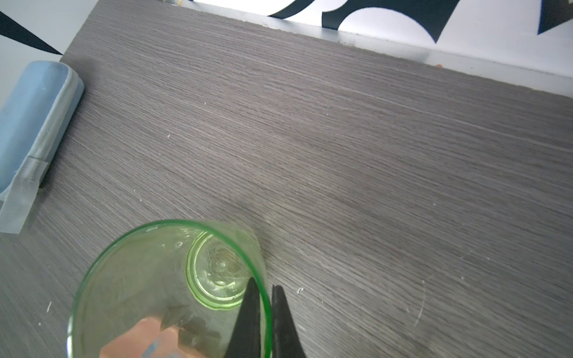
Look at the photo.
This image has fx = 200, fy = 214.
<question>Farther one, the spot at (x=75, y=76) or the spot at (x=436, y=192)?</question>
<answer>the spot at (x=75, y=76)</answer>
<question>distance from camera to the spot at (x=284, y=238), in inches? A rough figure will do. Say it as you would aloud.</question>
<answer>seven inches</answer>
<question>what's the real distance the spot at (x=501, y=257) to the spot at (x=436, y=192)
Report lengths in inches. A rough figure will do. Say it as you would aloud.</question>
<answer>two inches</answer>
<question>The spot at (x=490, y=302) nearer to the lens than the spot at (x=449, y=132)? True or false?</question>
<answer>true</answer>
